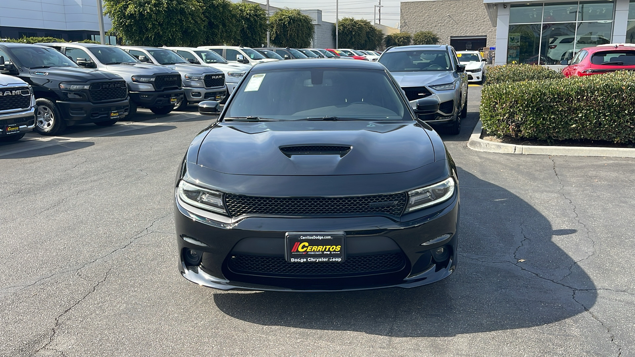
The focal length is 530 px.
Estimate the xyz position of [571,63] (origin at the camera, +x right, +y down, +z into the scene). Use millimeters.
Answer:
(7111, -3230, 14906)

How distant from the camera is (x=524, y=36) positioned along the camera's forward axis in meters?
31.1

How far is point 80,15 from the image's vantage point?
52062 mm

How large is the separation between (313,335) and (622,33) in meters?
31.9

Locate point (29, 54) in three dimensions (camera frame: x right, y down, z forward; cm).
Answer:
(-646, -279, 1193)

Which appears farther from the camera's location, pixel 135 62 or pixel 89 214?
pixel 135 62

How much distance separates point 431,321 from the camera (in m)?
3.39

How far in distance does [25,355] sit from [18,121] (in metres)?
8.24

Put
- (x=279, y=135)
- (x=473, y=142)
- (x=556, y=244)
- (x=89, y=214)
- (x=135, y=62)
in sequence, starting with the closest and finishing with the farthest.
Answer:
(x=279, y=135), (x=556, y=244), (x=89, y=214), (x=473, y=142), (x=135, y=62)

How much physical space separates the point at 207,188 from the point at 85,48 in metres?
12.6

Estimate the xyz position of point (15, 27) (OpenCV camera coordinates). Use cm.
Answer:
(-2672, -1333, 4709)

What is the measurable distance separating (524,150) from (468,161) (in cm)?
110

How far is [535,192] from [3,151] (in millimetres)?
8964

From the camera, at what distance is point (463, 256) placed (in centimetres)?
447

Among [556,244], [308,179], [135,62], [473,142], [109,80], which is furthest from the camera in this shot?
[135,62]

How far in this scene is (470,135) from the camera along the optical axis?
417 inches

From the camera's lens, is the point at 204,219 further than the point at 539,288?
No

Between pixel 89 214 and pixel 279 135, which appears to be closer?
pixel 279 135

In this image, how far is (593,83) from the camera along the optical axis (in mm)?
8672

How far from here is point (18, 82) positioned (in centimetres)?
1014

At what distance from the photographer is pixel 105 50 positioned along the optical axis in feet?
47.6

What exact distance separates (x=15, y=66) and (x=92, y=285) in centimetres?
939

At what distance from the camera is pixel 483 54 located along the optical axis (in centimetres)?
5616
